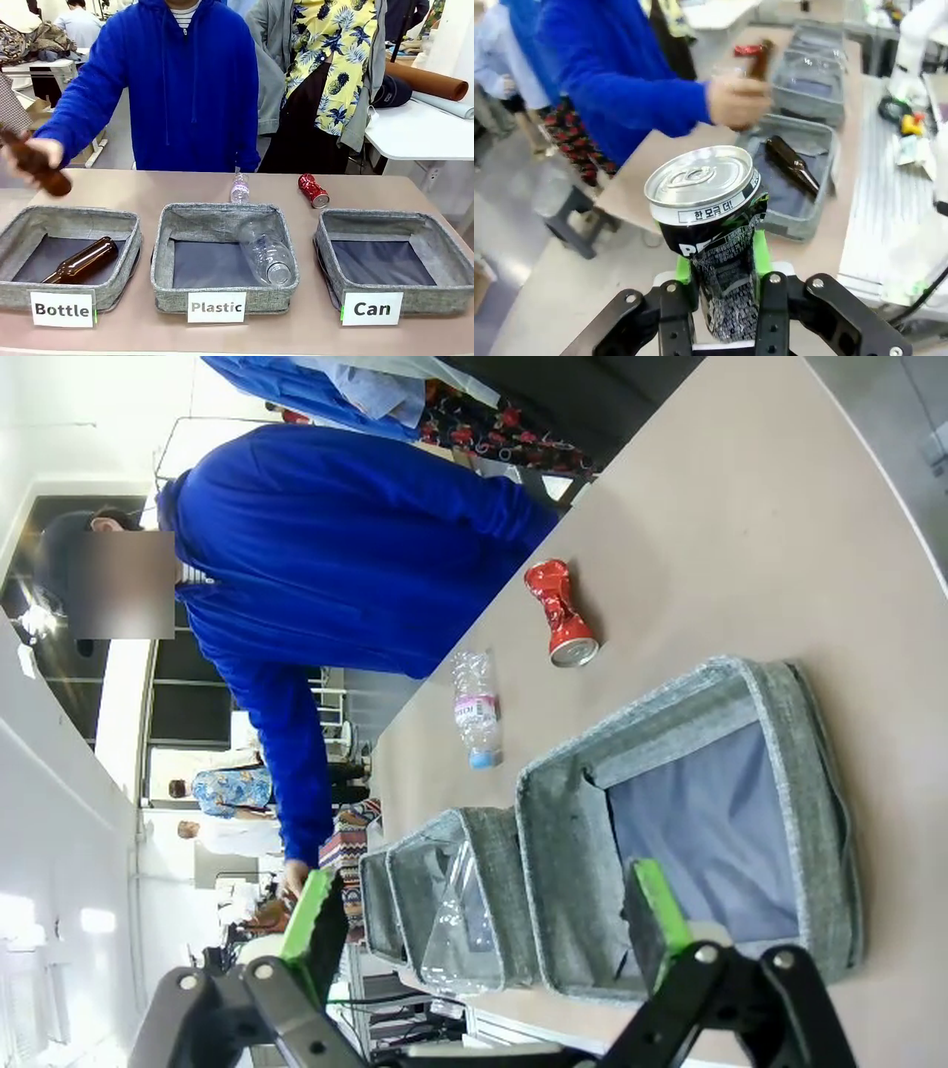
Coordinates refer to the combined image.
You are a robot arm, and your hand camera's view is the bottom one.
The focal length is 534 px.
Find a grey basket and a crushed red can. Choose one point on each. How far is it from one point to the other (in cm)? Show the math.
Grey basket: at (830, 799), depth ≈ 27.4 cm
Crushed red can: at (561, 610), depth ≈ 54.4 cm
Difference across the image ≈ 20.8 cm
Depth difference = 54.4 - 27.4 = 27.0 cm
Total distance = sqrt(difference across the image^2 + depth difference^2) = sqrt(20.8^2 + 27.0^2) = 34.1 cm
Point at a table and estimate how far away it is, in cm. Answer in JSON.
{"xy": [741, 506], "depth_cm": 37.1}
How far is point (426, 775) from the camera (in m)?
0.988
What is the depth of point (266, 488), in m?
0.680
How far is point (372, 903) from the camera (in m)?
1.098
